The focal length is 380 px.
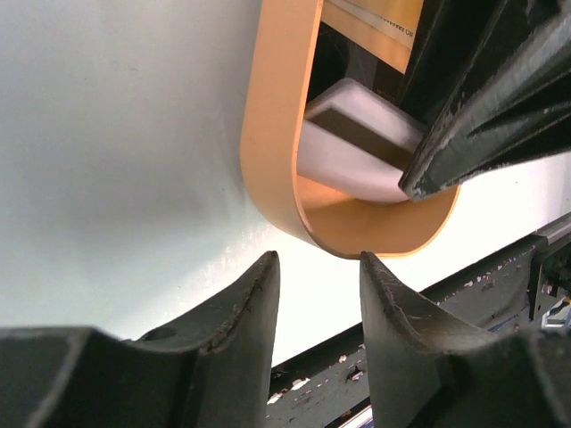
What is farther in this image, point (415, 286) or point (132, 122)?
point (415, 286)

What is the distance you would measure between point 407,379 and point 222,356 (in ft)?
0.099

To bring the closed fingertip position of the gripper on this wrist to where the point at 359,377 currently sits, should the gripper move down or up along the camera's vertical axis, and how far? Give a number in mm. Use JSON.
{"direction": "down", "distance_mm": 81}

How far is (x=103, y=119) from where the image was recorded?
12.8 centimetres

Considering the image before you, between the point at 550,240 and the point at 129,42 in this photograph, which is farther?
the point at 550,240

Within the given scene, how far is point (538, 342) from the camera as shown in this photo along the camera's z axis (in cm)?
3.0

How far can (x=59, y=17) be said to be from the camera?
4.62 inches

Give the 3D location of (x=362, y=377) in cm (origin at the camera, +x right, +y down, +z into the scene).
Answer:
(4.7, 10.0, 22.9)

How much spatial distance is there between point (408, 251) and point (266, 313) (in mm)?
78

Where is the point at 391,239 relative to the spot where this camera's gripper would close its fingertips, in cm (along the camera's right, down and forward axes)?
(3.4, -0.7, 1.8)

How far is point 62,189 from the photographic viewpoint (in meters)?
0.126

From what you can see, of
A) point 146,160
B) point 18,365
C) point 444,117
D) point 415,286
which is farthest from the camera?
point 415,286

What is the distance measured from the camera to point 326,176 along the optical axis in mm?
155

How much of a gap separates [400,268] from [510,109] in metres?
0.138

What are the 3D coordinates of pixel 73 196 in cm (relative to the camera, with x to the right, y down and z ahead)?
(-6.7, -0.5, 12.8)

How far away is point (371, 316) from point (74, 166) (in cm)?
10.2

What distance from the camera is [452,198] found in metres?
0.172

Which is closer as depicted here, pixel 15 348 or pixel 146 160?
pixel 15 348

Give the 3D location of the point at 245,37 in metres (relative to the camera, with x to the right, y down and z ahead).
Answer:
(-0.015, -0.068, 0.150)

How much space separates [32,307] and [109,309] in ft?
0.073

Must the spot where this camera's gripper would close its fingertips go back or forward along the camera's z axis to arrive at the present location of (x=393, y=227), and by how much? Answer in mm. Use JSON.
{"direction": "forward", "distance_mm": 24}

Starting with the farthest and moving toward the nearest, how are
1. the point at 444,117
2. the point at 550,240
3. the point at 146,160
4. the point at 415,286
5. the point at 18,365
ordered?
the point at 550,240 → the point at 415,286 → the point at 146,160 → the point at 444,117 → the point at 18,365

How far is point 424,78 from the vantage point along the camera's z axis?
13.1cm

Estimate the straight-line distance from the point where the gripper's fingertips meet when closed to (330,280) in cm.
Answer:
5.6

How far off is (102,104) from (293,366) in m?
0.149

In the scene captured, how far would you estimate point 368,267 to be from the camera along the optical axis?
120 mm

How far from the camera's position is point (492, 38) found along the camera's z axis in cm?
9.5
